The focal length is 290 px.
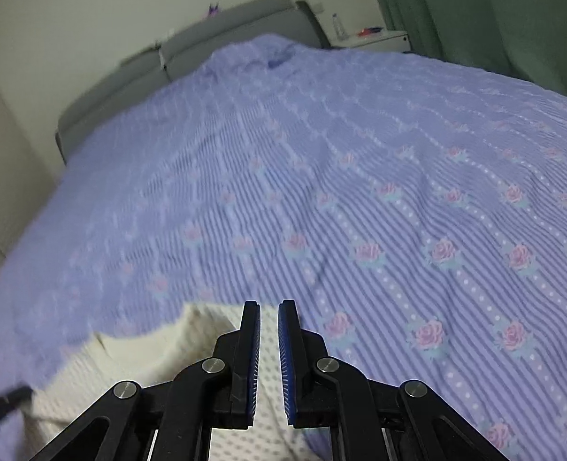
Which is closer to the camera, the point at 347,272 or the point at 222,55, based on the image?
the point at 347,272

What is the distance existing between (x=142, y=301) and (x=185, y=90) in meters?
1.208

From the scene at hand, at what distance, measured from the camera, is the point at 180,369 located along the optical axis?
8.13 inches

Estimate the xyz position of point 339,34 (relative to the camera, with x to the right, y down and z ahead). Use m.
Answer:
(0.420, -1.395, 1.690)

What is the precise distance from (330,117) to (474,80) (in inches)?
11.74

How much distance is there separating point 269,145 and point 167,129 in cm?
56.5

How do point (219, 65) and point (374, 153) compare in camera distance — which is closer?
point (374, 153)

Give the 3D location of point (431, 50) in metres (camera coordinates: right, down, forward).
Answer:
(0.916, -1.084, 1.337)

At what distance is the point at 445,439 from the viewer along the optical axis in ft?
0.150

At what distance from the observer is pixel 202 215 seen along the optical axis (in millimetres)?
349

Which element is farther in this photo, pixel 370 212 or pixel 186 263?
pixel 186 263

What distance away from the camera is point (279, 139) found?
430 millimetres

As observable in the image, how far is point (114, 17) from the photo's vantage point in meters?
1.316

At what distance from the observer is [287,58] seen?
41.99 inches

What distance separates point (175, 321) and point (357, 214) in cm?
19.6

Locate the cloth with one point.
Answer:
(151, 354)

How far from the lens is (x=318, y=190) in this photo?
0.305 meters

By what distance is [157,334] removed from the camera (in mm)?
242
